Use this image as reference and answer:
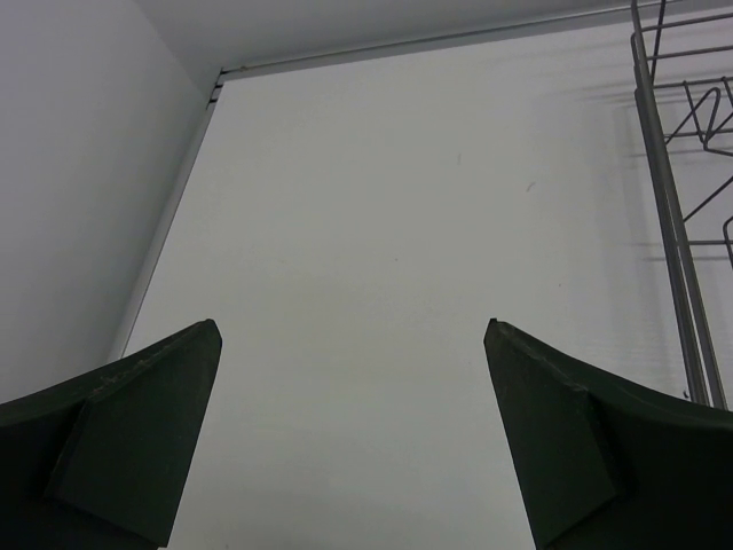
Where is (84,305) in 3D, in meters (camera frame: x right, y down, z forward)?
(-0.358, 0.037, 0.555)

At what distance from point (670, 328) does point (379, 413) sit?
0.24 metres

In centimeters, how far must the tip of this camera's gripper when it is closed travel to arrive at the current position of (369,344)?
25.2

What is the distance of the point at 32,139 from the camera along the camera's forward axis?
49.8 centimetres

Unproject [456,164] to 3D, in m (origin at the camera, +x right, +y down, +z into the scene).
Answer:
(0.089, -0.115, 0.466)

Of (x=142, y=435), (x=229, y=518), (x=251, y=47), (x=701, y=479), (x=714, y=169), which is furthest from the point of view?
(x=251, y=47)

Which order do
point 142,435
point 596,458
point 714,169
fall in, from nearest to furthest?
point 596,458
point 142,435
point 714,169

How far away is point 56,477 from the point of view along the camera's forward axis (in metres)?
0.07

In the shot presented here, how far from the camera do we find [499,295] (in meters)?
0.39

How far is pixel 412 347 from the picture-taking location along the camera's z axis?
386mm

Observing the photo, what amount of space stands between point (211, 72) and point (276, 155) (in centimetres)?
29.1

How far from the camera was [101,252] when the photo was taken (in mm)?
578

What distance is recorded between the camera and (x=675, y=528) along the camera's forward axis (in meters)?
0.06

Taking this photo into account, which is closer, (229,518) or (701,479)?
(701,479)

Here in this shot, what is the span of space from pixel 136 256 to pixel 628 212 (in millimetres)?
607

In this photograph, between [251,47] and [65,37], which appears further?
[251,47]

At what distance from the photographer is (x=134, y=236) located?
629 millimetres

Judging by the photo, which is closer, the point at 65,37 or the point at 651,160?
the point at 651,160

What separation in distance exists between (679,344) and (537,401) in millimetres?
301

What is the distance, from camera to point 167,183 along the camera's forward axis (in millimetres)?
684

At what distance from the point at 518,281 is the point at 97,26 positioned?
61.0 cm

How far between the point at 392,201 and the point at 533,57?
0.788ft

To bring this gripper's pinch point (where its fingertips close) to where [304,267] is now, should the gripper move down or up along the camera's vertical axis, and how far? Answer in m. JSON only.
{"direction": "up", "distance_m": 0.027}

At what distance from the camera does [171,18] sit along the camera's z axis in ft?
2.12

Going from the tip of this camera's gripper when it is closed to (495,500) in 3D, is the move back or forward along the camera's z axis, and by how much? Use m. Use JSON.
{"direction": "forward", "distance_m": 0.170}

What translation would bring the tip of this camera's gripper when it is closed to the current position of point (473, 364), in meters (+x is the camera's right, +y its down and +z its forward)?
(0.091, 0.055, 0.218)

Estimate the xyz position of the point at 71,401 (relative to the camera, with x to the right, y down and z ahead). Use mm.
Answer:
(-54, 23, 81)
